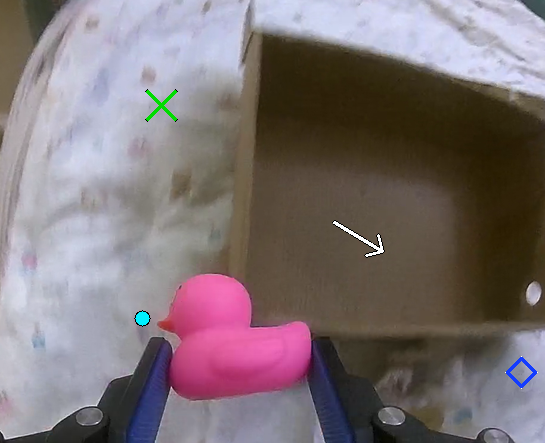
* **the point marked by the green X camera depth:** 35 cm
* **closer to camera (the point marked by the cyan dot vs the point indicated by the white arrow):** the point marked by the cyan dot
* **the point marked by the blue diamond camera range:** 27 cm
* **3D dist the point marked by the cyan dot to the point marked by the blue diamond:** 34 cm
